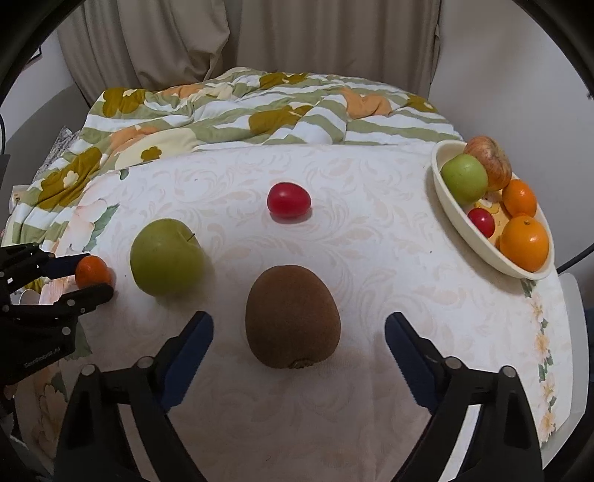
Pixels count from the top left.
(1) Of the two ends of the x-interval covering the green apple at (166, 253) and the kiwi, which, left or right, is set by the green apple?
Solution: left
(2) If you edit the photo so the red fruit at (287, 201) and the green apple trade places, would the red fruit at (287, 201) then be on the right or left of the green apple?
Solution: left
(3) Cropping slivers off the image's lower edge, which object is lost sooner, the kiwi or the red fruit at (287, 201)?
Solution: the kiwi
